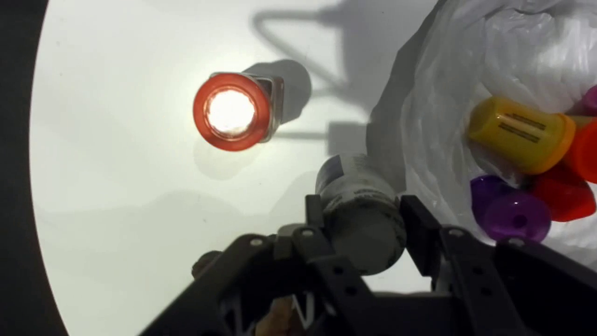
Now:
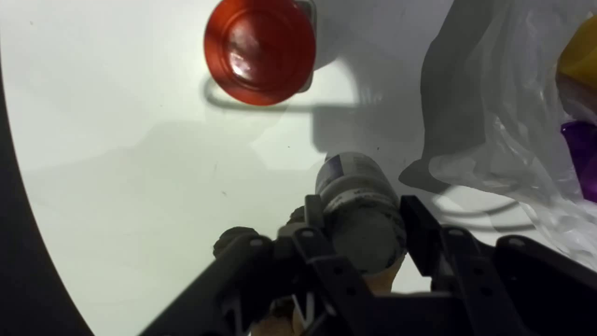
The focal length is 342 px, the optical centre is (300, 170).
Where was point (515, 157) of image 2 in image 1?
[427, 199]
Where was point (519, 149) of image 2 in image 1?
[429, 193]
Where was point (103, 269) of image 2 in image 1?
[89, 285]
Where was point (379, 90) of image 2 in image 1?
[334, 143]
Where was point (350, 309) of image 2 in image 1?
on the gripper
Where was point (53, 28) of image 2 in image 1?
[76, 80]
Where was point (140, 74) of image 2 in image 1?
[142, 119]
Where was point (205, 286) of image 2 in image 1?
on the gripper
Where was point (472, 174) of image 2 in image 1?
hidden
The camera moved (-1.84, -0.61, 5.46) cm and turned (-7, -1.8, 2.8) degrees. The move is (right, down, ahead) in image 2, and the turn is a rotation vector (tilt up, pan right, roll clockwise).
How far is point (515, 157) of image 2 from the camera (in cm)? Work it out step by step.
In image 1: (427, 199)
Lens distortion: small
Without the rotation = (427, 199) rotated by (7, 1.8, -2.8) degrees = (439, 151)
Shift in x = 439 - 515 = -76 px
Pixels from centre = 439 - 300 = 139 px
Depth = (focal length * move right - pixels from centre * move ahead) / shift = (342 * (-1.84) - 139 * 5.46) / (-76) = (-629.28 - 758.94) / (-76) = -1388.22 / (-76) = 18.3 cm
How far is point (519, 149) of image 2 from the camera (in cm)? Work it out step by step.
In image 1: (429, 193)
Lens distortion: small
Without the rotation = (429, 193) rotated by (7, 1.8, -2.8) degrees = (441, 145)
Shift in x = 441 - 519 = -78 px
Pixels from centre = 441 - 300 = 141 px
Depth = (focal length * move right - pixels from centre * move ahead) / shift = (342 * (-1.84) - 141 * 5.46) / (-78) = (-629.28 - 769.86) / (-78) = -1399.14 / (-78) = 17.9 cm
